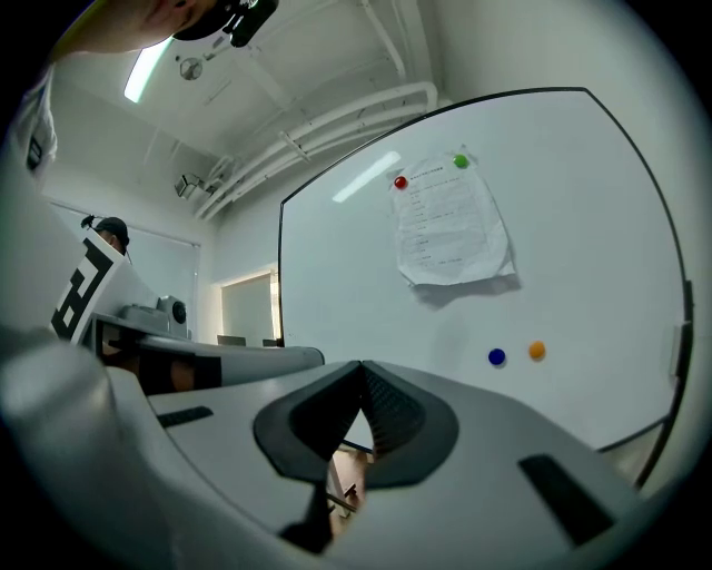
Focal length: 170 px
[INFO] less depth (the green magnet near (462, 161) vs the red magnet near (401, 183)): the green magnet
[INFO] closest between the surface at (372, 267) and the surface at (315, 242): the surface at (372, 267)
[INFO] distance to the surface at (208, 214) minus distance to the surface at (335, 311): 1.51 metres
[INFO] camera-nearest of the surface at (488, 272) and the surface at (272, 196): the surface at (488, 272)
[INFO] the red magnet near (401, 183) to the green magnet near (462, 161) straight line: 0.14 metres
